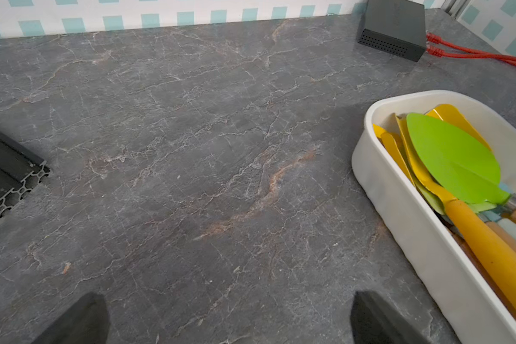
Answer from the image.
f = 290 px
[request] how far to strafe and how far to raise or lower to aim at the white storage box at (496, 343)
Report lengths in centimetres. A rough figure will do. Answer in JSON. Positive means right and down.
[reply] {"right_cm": 19, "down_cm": 12}
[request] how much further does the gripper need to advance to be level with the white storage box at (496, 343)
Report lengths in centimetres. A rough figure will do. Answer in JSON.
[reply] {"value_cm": 6}
